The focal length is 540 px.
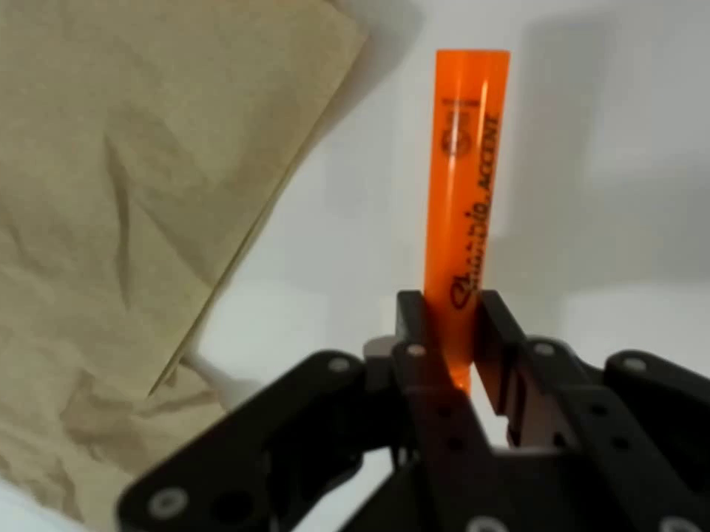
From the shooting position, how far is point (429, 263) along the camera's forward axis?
0.491 feet

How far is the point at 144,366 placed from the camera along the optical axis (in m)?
0.207

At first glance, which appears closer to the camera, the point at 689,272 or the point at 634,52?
the point at 634,52

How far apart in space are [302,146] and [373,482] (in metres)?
0.148

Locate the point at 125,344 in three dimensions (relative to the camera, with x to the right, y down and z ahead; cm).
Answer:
(-8.7, 3.0, 20.4)

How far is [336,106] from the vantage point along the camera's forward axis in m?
0.173

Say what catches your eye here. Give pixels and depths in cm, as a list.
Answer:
- orange sharpie [467, 177]: 13.4 cm

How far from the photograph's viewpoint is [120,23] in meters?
0.160

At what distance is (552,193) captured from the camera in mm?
182

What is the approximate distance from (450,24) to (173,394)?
16.8 cm

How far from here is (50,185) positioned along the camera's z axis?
18.2 cm

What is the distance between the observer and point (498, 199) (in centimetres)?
18.4

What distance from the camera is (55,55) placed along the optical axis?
0.166m

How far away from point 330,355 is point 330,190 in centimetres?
7.8

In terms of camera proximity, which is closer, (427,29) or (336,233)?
(427,29)

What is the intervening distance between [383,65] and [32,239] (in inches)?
5.32

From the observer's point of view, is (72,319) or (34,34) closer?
(34,34)

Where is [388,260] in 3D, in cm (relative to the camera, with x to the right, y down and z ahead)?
(1.2, -0.2, 19.4)
